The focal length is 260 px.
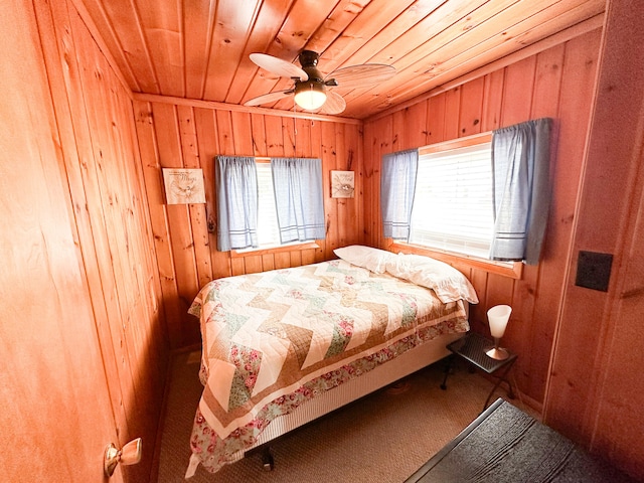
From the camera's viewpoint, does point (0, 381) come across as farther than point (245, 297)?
No

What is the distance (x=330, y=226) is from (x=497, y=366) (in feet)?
6.96

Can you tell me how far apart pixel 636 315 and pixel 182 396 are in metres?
2.58

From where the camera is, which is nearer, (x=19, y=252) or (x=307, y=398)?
(x=19, y=252)

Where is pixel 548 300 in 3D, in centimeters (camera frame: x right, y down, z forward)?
(150, 39, 172)

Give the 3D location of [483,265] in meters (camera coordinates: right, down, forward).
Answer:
(1.27, 0.19, 2.05)

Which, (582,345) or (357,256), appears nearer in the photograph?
(582,345)

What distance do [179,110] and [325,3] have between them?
1.73 meters

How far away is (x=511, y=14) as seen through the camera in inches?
53.9

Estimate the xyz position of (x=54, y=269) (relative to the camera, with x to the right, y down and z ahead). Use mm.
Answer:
(-578, 60, 563)

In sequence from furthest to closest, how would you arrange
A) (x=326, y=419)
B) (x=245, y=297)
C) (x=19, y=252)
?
(x=245, y=297), (x=326, y=419), (x=19, y=252)

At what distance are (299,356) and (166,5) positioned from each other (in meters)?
1.86

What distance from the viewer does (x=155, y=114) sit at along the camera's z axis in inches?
90.4

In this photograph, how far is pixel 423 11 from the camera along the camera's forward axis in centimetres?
132

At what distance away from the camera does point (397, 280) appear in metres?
2.33

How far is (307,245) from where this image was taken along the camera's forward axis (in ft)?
10.1

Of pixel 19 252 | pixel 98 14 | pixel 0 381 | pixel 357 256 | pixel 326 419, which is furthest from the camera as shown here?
pixel 357 256

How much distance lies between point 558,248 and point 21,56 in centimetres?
244

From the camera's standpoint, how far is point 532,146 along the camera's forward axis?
165 centimetres

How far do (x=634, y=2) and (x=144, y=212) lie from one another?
2.87 meters

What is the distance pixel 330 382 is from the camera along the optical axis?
1.53 meters

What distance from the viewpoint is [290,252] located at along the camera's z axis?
3.02m

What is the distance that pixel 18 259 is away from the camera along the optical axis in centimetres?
42
